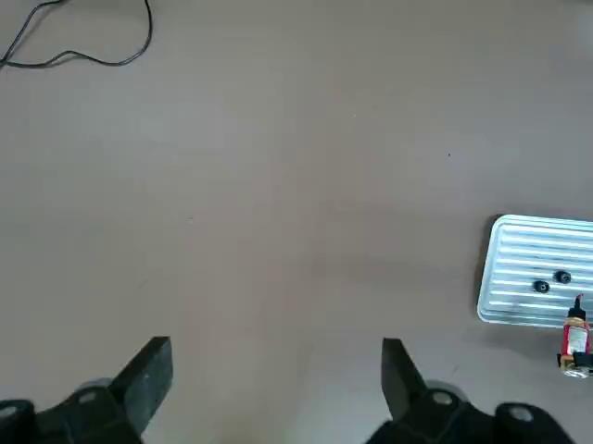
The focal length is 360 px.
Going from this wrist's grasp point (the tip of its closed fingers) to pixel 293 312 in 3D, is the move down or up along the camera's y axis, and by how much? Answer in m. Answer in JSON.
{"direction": "down", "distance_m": 0.102}

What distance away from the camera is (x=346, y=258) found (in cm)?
63.2

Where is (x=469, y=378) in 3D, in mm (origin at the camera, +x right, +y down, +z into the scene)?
(324, 288, 676)

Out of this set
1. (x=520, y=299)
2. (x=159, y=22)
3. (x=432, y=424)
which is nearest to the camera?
(x=432, y=424)

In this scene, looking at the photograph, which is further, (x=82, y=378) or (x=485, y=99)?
(x=82, y=378)

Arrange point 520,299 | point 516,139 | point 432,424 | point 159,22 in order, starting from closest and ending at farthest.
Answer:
point 432,424, point 159,22, point 516,139, point 520,299

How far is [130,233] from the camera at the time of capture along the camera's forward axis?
61.6cm

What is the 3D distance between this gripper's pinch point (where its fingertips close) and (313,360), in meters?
0.545

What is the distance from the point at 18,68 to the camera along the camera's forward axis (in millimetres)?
568

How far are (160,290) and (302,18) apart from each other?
1.689 ft

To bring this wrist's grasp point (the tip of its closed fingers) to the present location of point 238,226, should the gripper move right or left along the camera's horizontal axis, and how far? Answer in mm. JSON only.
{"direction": "left", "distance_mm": 94}

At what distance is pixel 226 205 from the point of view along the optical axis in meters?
0.612

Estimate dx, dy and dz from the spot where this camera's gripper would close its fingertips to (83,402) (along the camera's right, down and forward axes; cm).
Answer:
(-4.8, -0.4, -6.2)

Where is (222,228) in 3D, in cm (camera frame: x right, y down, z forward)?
(-12.9, 0.3, 61.8)

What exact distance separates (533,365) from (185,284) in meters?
0.665

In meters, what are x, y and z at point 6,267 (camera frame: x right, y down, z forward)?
(-0.507, 0.071, 0.621)

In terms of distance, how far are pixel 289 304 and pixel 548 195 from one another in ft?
1.613

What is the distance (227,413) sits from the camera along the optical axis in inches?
26.68

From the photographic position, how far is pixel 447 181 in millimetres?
613

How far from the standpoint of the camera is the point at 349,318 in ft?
2.135

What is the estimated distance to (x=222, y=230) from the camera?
0.619 m

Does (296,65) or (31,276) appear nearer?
(296,65)

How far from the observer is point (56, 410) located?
0.326ft

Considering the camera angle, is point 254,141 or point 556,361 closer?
point 254,141

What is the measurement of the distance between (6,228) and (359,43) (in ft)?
2.187

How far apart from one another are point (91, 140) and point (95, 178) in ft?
0.209

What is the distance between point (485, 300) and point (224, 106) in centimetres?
56.6
